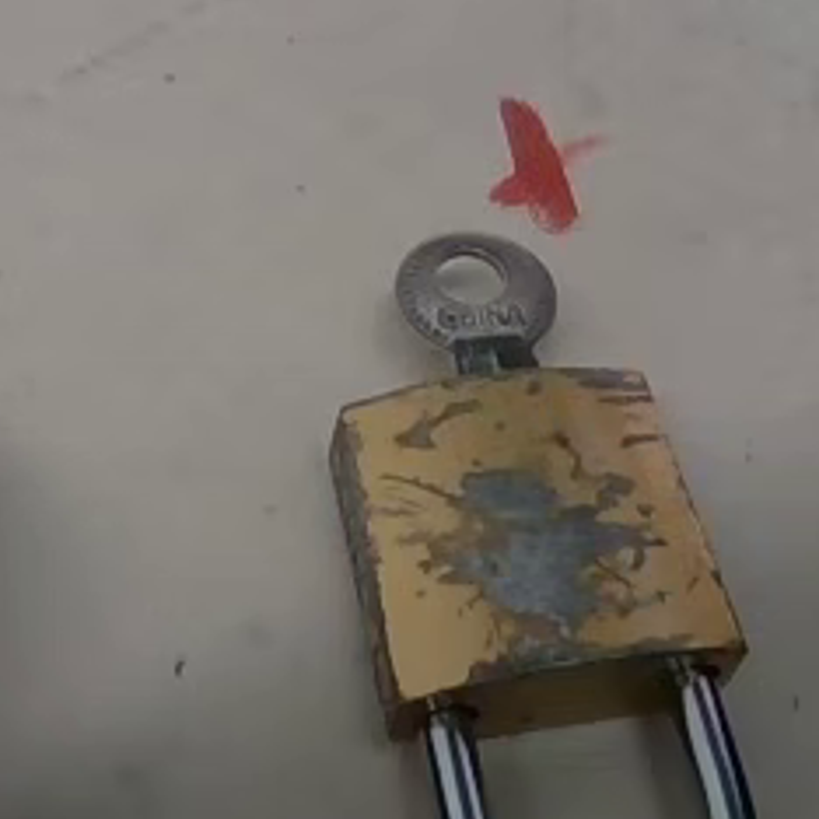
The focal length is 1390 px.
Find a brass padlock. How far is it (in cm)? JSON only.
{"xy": [537, 575], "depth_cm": 9.1}
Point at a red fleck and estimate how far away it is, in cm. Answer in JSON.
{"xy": [537, 187], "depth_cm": 12.2}
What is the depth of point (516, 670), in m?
0.09
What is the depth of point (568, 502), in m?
0.09
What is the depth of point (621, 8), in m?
0.14
